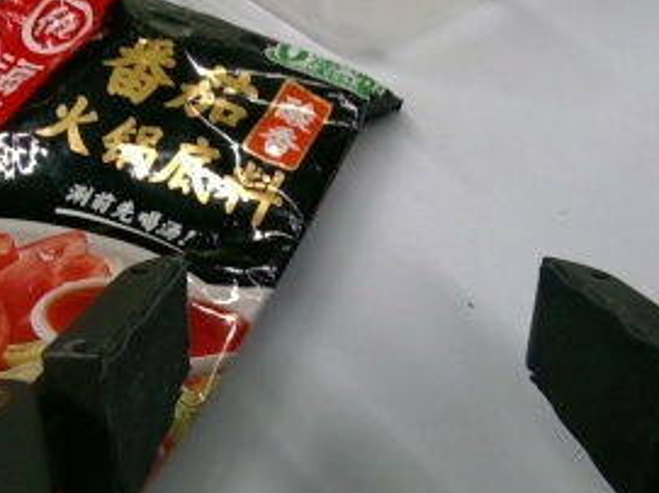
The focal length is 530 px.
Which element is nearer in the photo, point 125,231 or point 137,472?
point 137,472

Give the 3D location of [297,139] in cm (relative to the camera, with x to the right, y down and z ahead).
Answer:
(-1.0, -3.2, 15.9)

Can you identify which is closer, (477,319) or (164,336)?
(164,336)

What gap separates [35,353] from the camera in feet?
0.37

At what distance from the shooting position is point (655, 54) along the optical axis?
0.26m

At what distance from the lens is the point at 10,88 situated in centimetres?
16.4

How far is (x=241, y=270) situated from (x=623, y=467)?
0.298 ft

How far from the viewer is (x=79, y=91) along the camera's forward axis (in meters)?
0.16

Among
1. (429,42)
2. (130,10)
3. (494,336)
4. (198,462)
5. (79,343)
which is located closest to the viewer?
(79,343)

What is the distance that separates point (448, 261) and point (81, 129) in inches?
4.74

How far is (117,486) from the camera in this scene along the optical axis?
0.06m

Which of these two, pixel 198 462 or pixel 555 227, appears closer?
pixel 198 462

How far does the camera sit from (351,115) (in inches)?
6.72

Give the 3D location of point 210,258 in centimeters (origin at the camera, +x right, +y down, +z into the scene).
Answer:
(-3.1, 0.3, 13.6)

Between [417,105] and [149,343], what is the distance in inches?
6.90

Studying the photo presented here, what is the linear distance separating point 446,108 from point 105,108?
133 millimetres

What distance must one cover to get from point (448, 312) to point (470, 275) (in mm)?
16

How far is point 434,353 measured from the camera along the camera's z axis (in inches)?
5.99

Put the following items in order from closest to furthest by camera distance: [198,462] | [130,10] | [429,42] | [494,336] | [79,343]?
[79,343], [198,462], [494,336], [130,10], [429,42]

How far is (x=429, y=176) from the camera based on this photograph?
0.20 metres

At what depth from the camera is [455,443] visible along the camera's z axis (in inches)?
5.39

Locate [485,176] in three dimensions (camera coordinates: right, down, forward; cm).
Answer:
(5.7, -2.6, 19.8)

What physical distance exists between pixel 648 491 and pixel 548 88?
0.20 m
